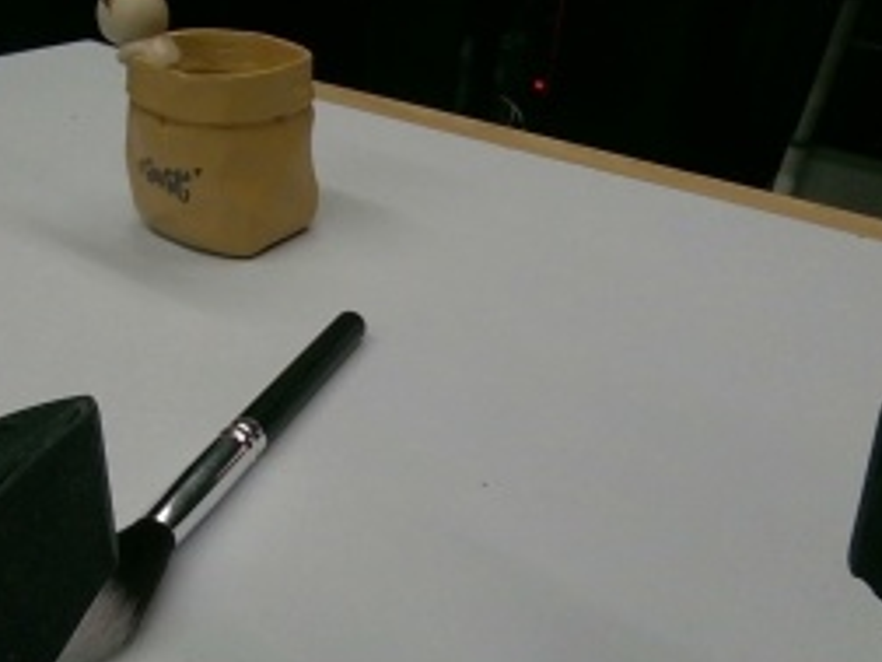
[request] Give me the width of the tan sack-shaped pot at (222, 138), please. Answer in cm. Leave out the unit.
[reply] 7.7
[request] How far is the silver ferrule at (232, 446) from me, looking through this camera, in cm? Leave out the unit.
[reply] 21.3
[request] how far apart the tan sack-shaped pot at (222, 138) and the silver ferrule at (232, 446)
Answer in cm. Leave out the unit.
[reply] 14.5
